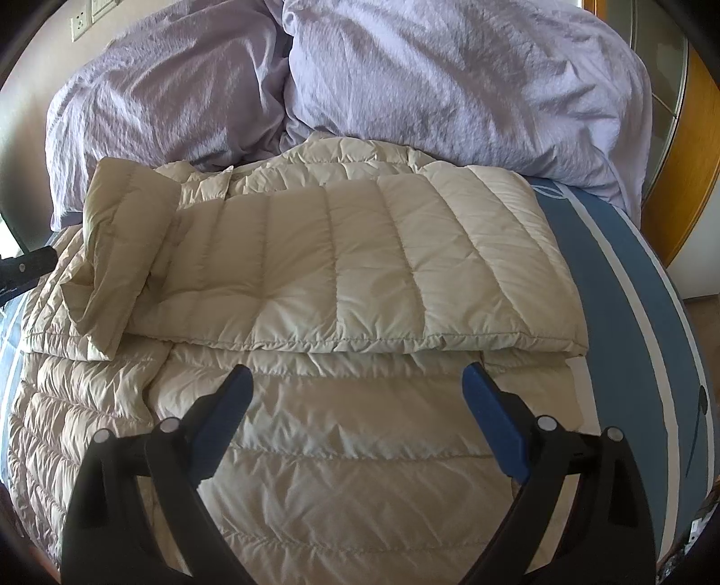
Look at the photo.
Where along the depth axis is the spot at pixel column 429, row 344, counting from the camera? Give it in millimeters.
127
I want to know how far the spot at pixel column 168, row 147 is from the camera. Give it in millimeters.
265
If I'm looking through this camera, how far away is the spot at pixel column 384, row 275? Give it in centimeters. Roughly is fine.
15
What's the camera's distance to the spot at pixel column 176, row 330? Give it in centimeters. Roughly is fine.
14
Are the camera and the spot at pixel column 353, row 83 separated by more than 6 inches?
Yes
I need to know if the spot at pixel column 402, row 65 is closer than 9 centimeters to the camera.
No
